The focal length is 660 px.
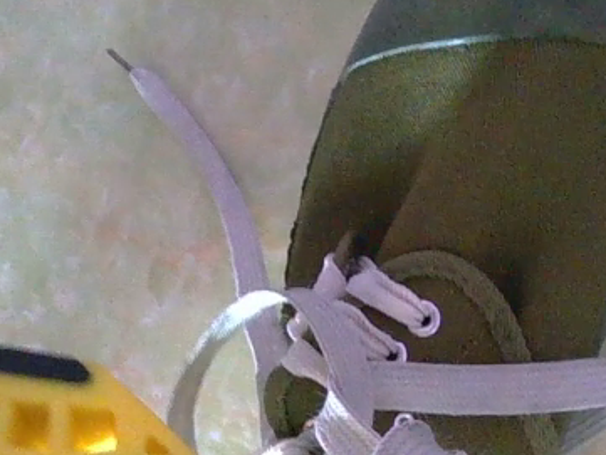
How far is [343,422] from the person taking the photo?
0.124 metres

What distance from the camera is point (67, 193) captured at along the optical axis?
0.323 m

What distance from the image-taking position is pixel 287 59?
251mm

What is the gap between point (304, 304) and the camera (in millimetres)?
146

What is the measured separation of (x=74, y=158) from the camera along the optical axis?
0.321 m

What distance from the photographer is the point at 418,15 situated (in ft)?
0.580

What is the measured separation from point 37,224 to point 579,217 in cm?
26.9

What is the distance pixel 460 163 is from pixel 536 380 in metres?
0.056

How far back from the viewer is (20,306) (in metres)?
0.339

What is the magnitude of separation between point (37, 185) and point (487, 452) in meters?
0.267

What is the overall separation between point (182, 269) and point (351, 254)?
4.76 inches

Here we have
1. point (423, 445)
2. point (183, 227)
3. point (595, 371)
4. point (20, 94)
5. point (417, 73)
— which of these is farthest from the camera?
point (20, 94)

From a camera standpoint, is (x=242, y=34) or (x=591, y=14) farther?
(x=242, y=34)

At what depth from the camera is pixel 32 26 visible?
1.138 ft

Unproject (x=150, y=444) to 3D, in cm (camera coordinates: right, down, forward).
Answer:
(-3.4, 4.9, 15.0)

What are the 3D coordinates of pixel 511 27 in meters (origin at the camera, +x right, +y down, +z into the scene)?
(0.051, -0.049, 0.159)

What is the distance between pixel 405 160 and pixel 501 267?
0.042 meters

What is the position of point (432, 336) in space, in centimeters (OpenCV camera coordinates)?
(3.0, 2.5, 14.7)

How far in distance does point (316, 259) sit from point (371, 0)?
99 mm

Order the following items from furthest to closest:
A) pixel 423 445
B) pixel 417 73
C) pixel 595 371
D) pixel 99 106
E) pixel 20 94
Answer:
pixel 20 94 → pixel 99 106 → pixel 417 73 → pixel 595 371 → pixel 423 445

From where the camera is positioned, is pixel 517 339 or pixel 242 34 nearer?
pixel 517 339

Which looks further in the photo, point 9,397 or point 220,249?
point 220,249

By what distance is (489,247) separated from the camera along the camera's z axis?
0.494 feet
